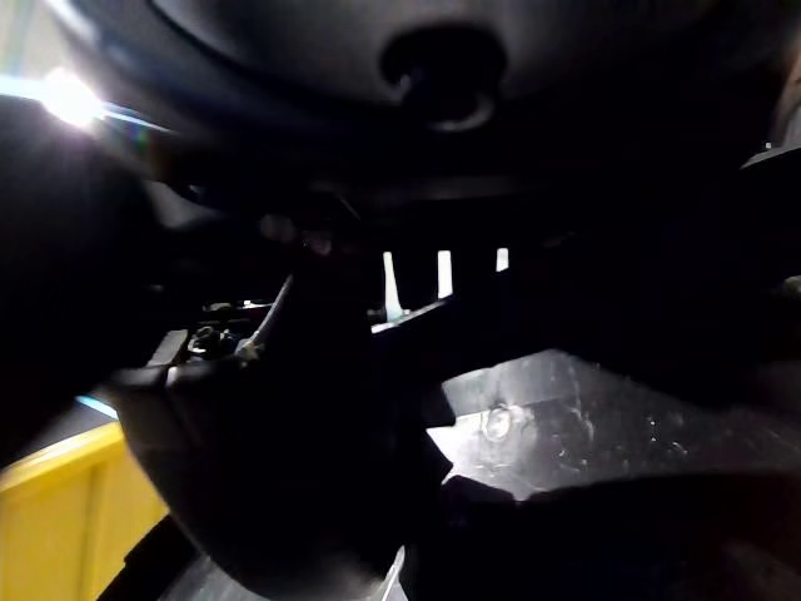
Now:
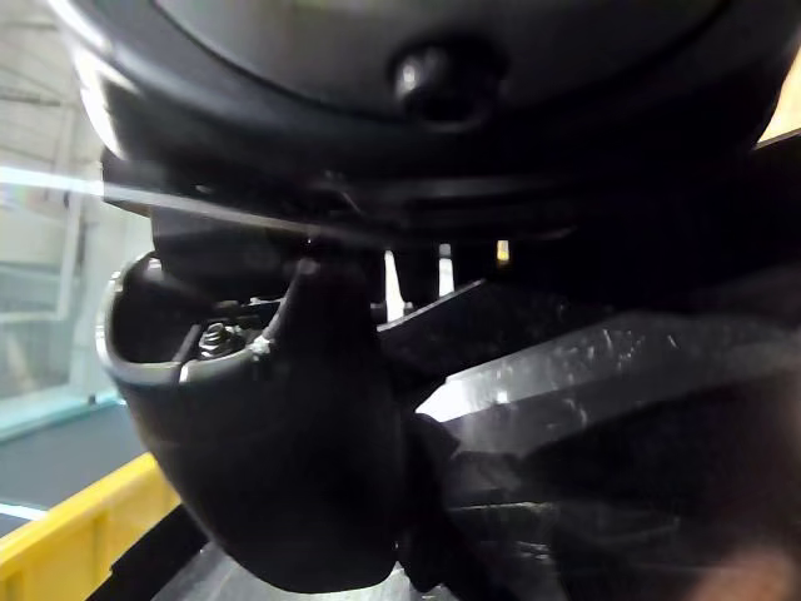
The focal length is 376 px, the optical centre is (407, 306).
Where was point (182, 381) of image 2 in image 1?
moved
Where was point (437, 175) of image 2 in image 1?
on the gripper
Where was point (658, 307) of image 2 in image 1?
moved
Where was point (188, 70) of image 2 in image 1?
moved
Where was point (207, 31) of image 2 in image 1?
moved
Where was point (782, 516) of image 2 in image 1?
out of view
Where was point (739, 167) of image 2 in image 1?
on the gripper
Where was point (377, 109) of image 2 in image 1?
on the gripper
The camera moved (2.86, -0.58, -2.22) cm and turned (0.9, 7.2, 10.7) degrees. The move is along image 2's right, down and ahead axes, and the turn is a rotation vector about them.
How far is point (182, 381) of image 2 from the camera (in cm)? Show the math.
Match in image 1: it moved, so can't triangulate
Depth by eye ≈ 6.0 cm
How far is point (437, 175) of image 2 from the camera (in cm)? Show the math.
Match in image 1: it moves with the camera, so can't triangulate
Depth by eye ≈ 5.8 cm
